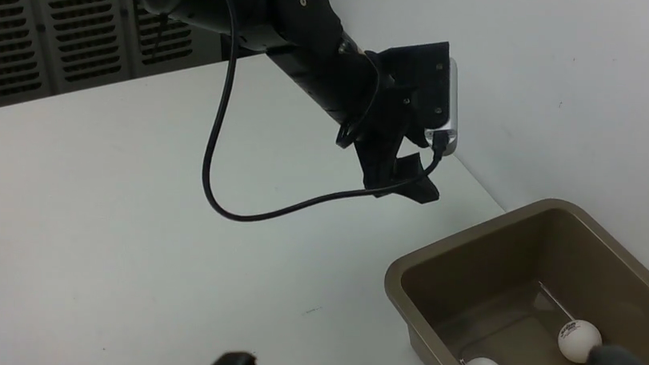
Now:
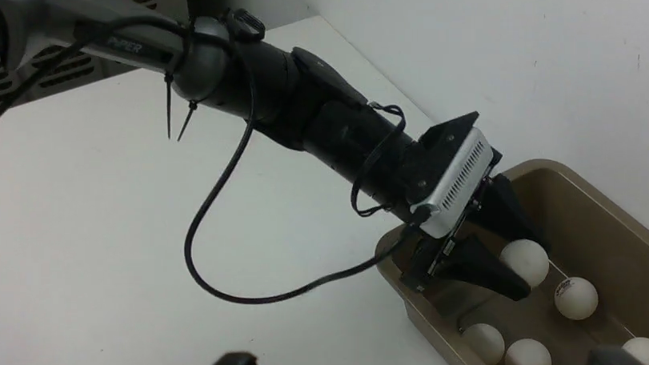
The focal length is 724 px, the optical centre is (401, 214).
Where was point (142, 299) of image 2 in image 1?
[148, 301]
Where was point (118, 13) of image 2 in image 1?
moved
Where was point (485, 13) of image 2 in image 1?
[513, 49]
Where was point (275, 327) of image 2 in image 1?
[277, 342]
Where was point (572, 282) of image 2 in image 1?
[577, 324]
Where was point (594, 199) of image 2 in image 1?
[606, 244]
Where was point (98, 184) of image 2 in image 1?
[114, 183]
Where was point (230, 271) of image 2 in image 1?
[237, 281]
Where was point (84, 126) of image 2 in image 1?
[106, 123]
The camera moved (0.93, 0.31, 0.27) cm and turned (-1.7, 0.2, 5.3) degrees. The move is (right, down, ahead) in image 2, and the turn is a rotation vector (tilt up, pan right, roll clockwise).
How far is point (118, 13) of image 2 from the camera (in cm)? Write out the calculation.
Match in image 1: it moved, so can't triangulate
Depth by eye ≈ 44.4 cm
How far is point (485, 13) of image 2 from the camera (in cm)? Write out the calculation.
Match in image 1: (513, 49)
Lens distortion: small
Corrected for the turn = (513, 49) rotated by (1.7, -0.2, -5.3) degrees = (494, 17)
Parallax in x = 494 - 485 = 9 px, too small to triangulate
Depth by eye ≈ 74.9 cm
